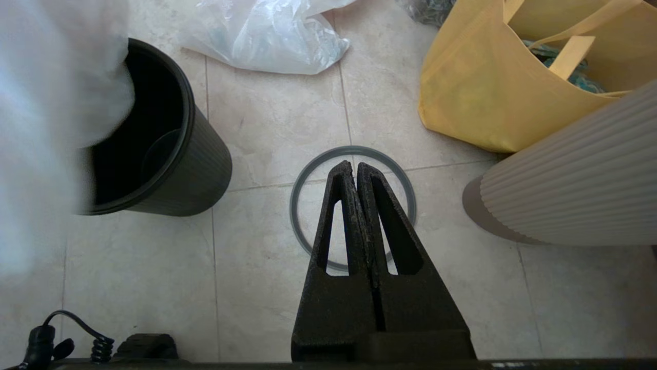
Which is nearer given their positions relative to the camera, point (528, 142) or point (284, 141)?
point (528, 142)

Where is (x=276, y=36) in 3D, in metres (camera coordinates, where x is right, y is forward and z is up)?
(-0.107, 0.659, 0.298)

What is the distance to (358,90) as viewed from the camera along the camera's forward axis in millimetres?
729

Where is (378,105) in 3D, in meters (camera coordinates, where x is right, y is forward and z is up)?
(0.107, 0.722, 0.175)

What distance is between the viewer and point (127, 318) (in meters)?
0.64

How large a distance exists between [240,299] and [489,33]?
0.63 meters

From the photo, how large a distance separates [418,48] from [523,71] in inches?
14.60

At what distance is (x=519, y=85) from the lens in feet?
1.45

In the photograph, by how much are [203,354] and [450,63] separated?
70.9 cm

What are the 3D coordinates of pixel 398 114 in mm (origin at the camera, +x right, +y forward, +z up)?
(149, 717, 153)

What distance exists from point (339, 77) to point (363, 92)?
6.4cm

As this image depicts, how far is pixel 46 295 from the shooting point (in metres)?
0.65

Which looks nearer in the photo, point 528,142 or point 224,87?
point 528,142

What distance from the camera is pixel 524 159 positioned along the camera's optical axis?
0.48 m

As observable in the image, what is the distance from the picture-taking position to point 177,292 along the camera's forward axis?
2.122 ft

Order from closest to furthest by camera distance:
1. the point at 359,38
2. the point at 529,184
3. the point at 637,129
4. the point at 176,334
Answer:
1. the point at 637,129
2. the point at 529,184
3. the point at 176,334
4. the point at 359,38

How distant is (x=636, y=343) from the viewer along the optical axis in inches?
24.14

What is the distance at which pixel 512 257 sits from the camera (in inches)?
25.62

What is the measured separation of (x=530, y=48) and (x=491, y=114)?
11.8 cm

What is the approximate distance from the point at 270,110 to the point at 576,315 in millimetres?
742

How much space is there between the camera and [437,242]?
665 millimetres

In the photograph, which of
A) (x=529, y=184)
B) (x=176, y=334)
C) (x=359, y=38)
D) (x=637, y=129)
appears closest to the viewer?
(x=637, y=129)
